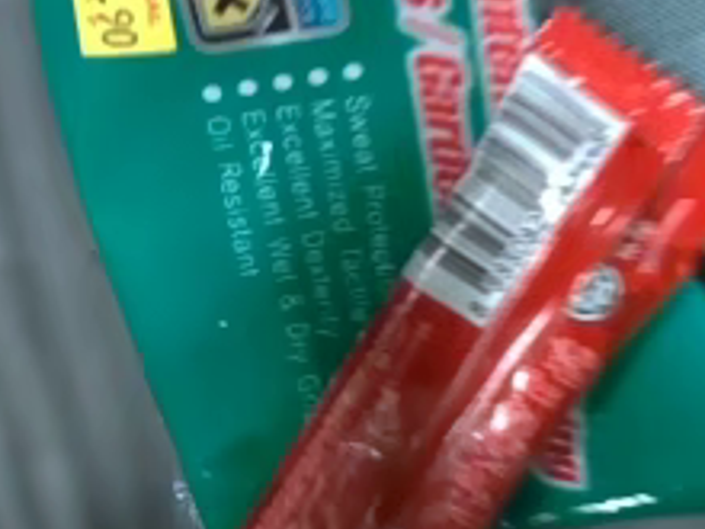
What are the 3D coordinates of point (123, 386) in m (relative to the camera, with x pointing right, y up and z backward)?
(-0.033, -0.019, -0.165)

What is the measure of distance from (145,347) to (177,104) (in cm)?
3.5

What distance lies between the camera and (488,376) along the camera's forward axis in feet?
0.440

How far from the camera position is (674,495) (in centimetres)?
14.1

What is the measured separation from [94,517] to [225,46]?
81mm

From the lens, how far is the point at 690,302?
0.133 meters

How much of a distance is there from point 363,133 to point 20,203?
54mm

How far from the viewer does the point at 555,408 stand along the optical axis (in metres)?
0.133

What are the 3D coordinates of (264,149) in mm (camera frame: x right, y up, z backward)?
(-11, 15, -139)

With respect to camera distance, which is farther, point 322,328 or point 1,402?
point 1,402

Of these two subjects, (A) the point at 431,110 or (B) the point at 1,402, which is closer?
(A) the point at 431,110

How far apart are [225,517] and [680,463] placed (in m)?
0.067

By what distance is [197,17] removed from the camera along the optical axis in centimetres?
13.7

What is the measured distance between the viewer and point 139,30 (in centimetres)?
13.9

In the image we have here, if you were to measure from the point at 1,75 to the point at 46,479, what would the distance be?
6.2 cm

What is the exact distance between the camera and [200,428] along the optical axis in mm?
154

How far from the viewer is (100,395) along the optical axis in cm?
16.7

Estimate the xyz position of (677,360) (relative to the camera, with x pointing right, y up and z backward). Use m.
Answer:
(0.044, -0.013, -0.135)

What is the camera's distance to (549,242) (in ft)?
0.431
